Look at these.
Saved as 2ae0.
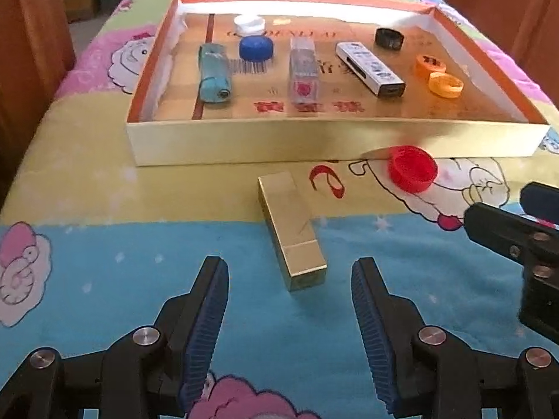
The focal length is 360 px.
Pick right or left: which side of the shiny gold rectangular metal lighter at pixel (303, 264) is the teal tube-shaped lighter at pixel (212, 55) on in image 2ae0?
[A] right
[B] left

[B] left

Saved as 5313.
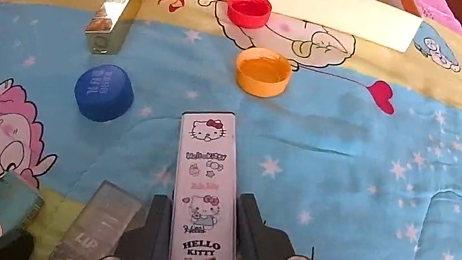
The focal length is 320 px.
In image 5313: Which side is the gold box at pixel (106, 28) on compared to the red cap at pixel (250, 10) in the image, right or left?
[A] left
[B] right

[A] left

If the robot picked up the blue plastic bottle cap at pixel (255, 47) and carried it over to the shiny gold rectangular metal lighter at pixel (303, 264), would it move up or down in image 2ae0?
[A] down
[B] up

[A] down

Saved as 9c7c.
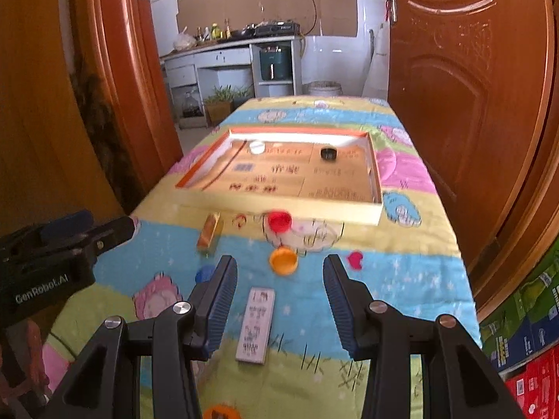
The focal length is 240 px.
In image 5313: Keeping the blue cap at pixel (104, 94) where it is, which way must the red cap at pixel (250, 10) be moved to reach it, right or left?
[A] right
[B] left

[B] left

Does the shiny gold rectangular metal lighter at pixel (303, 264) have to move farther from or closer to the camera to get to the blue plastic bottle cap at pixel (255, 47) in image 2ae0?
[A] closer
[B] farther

[B] farther

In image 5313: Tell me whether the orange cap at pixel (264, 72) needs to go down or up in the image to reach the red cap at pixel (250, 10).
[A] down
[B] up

[B] up

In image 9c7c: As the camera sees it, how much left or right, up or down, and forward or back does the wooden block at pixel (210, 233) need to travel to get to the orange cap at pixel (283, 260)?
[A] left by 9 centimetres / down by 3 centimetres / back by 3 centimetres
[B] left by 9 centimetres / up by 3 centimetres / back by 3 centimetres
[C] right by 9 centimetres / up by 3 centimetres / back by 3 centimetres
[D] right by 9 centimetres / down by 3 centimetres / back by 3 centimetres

[D] right by 9 centimetres / down by 3 centimetres / back by 3 centimetres

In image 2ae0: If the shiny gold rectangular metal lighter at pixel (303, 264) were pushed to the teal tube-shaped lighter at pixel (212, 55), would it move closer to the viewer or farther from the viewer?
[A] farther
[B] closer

[A] farther

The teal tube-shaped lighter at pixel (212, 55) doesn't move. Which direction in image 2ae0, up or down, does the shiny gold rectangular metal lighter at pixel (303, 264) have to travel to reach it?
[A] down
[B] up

[B] up

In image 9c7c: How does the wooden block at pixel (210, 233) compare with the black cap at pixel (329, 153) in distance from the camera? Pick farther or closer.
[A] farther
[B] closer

[B] closer

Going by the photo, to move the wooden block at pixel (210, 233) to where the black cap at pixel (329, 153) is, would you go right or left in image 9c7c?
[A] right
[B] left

[A] right

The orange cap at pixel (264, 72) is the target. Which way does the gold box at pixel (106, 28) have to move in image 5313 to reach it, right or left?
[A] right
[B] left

[A] right

